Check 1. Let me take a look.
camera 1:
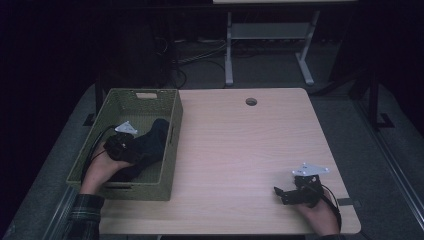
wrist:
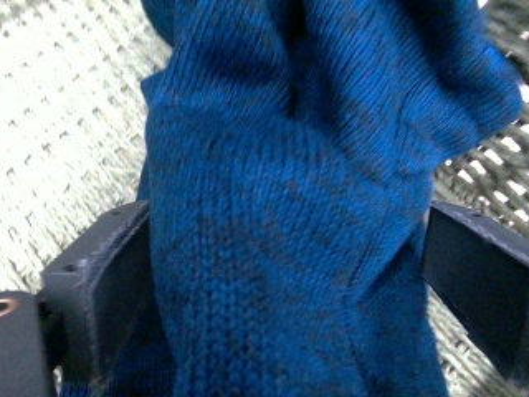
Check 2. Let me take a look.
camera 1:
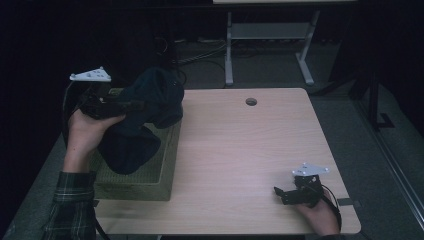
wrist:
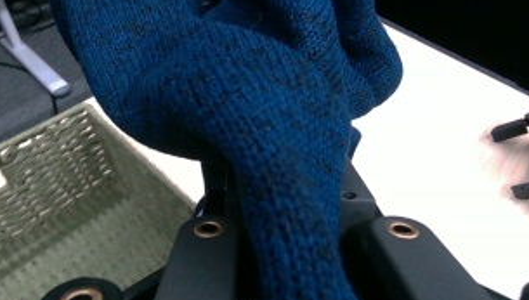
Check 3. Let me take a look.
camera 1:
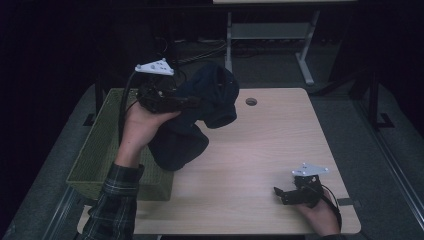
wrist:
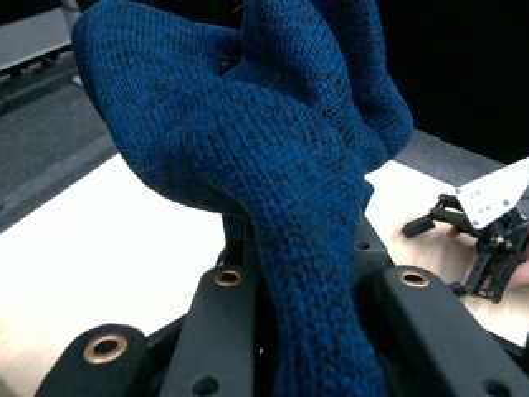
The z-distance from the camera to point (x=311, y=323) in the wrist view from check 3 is 0.06 metres.
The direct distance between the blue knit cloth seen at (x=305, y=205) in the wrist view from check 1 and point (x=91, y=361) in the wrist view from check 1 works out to 0.05 metres.
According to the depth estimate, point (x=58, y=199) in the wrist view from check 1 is 0.17 metres from the camera.
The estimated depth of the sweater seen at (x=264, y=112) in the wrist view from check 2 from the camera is 0.07 metres.
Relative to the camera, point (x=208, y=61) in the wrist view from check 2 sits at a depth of 0.08 metres.
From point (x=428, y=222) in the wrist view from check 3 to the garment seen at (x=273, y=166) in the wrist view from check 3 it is 0.44 metres.
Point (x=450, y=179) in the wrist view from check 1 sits 0.17 metres from the camera.
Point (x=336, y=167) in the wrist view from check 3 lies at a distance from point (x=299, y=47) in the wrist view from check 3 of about 0.03 metres.
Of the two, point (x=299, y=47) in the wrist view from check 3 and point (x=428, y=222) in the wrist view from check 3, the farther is point (x=428, y=222) in the wrist view from check 3.
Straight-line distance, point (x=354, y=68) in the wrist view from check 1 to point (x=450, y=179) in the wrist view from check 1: 0.13 metres.
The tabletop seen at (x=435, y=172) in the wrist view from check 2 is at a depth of 0.48 metres.
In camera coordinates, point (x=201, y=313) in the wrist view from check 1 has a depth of 0.06 metres.
